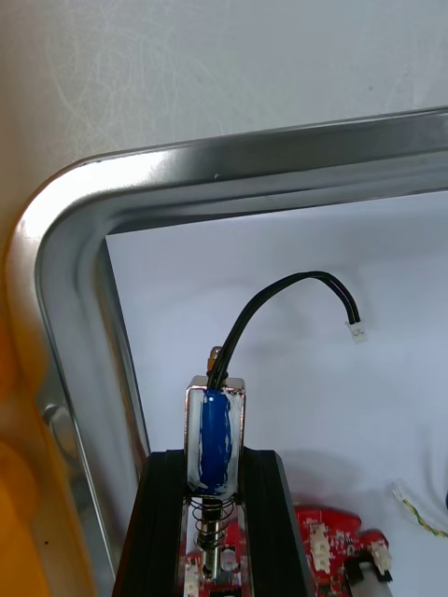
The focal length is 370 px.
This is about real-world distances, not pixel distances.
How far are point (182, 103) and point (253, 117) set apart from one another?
0.025 meters

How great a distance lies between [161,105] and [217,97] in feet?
0.063

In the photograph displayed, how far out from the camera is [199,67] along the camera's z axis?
0.122 m

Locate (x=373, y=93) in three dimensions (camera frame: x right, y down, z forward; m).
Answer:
(0.055, -0.068, 0.126)

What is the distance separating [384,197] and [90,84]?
0.361 feet

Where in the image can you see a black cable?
(272, 290)

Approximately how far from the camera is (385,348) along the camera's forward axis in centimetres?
14.6

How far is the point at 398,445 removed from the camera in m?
0.157

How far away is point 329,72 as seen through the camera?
0.124 metres

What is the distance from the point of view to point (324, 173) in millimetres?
107

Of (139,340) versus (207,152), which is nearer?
(207,152)

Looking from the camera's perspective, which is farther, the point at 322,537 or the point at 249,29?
the point at 322,537

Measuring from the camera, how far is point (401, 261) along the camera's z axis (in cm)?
13.9

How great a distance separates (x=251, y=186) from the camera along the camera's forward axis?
0.352 ft

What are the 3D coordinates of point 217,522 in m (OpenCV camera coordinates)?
(0.001, 0.061, 0.095)

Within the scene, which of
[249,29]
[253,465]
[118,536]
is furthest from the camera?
[118,536]

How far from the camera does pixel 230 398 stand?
96mm

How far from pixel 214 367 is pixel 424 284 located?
0.309 feet
